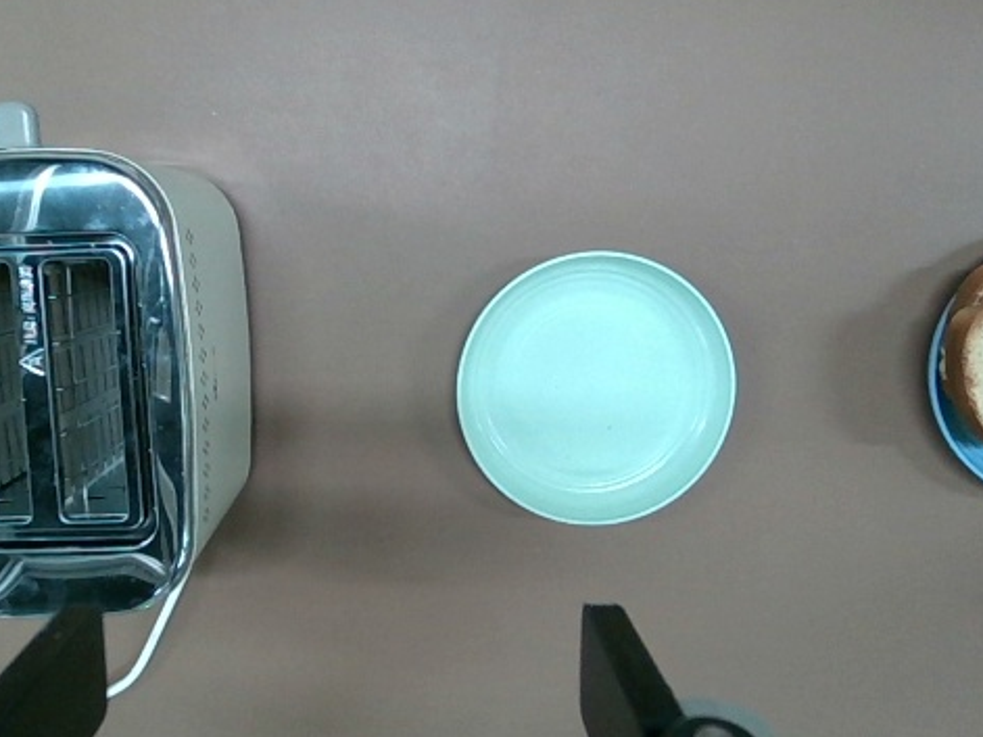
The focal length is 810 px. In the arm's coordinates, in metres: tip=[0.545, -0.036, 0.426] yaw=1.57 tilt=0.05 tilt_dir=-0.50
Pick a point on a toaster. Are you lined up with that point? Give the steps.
Toaster: pixel (72, 347)
Where the gripper would land: (398, 321)
Error right in the picture ≈ -0.178 m
Error up in the picture ≈ 0.011 m (measured in the arm's xy plane; from this camera angle, the point appears below the landing spot)
Picture right, in the arm's axes = (cos(yaw), sin(yaw)) = (cos(1.57), sin(1.57)) = (0.001, 1.000)
Picture up, in the arm's axes = (-sin(yaw), cos(yaw)) = (-1.000, 0.001)
Move = error right * picture right + error up * picture up = -0.178 * (0.001, 1.000) + 0.011 * (-1.000, 0.001) = (-0.011, -0.178) m
Goal = tip + move = (0.545, -0.036) + (-0.011, -0.178) = (0.534, -0.214) m
Length of the move = sqrt((-0.011)^2 + (-0.178)^2) = 0.178 m
Lined up (within 0.02 m)? 0.178 >= 0.02, so no
